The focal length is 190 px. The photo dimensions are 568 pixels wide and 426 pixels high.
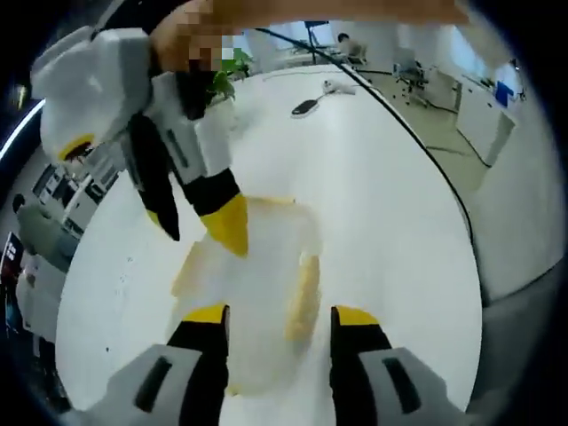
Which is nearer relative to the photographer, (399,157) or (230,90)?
(399,157)

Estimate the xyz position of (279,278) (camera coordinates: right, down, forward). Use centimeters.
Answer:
(-0.2, 6.9, 21.4)

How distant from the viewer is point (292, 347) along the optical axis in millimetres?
163

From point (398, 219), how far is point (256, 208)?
0.683ft

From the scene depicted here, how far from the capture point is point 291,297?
0.20 meters

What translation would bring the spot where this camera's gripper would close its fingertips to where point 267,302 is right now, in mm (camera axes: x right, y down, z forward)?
(-13, 43, 75)

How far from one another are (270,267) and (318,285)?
0.206 feet

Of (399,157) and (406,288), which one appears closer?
(406,288)

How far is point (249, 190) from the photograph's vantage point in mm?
317

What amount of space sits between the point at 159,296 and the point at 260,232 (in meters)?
0.20

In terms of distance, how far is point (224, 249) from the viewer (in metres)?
0.26

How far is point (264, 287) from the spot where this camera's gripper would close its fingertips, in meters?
0.09

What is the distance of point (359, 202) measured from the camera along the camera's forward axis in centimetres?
24.8

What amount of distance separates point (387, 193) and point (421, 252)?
0.10m

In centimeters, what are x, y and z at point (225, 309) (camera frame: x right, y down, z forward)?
(-3.3, 5.3, 9.9)

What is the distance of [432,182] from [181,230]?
0.45 m

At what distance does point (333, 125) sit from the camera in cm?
38.8

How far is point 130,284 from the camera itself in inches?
10.20

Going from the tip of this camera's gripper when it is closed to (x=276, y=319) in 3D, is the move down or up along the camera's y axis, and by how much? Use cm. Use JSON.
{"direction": "down", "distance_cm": 5.9}

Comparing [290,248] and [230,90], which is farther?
[230,90]

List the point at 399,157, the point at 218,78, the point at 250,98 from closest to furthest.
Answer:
the point at 399,157, the point at 218,78, the point at 250,98

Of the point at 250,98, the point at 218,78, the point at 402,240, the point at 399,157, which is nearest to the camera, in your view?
the point at 402,240

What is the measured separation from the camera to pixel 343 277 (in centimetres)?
19.5

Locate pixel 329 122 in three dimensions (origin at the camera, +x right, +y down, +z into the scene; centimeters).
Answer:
(11.8, -23.5, 39.9)

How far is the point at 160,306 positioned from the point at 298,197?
277 millimetres

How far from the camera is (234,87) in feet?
3.37

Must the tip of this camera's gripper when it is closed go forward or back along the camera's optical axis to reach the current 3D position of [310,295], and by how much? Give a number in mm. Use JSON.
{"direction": "forward", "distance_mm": 69}
